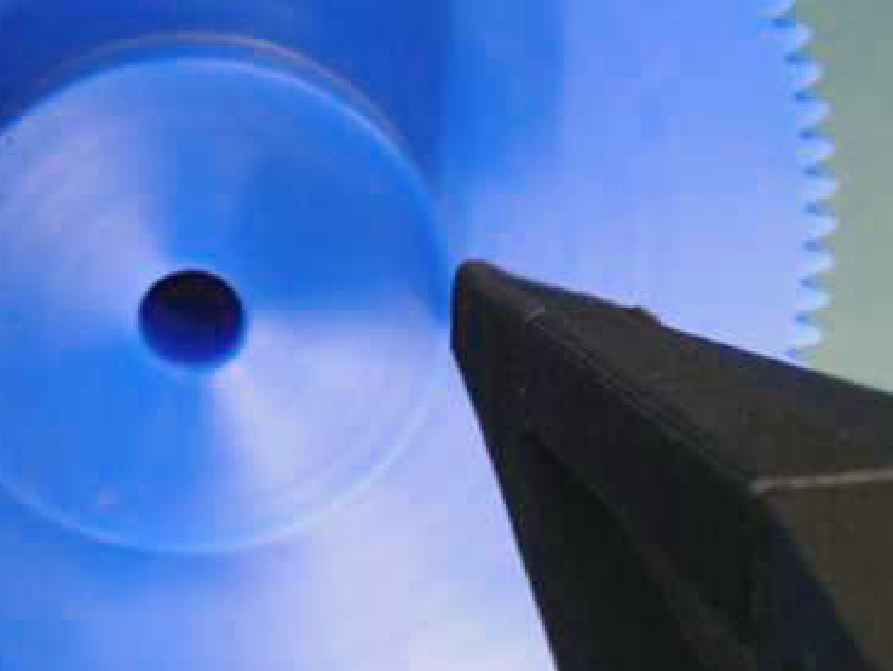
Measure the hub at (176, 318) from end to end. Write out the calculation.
Physical size ≈ 1.2 cm
Endpoints: (139, 318), (245, 318)
Apparent size = 245 − 139 = 106 px
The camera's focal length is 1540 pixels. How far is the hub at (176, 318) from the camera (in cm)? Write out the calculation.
Distance from the camera = focal length × physical size / apparent size = 1540 × 1.2 / 106 = 17.4 cm
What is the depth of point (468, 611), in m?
0.194
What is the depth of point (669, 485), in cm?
10.9
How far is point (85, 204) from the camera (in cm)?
16.8
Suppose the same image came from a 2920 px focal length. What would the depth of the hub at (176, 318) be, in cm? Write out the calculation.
Distance from the camera = focal length × physical size / apparent size = 2920 × 1.2 / 106 = 33.1 cm
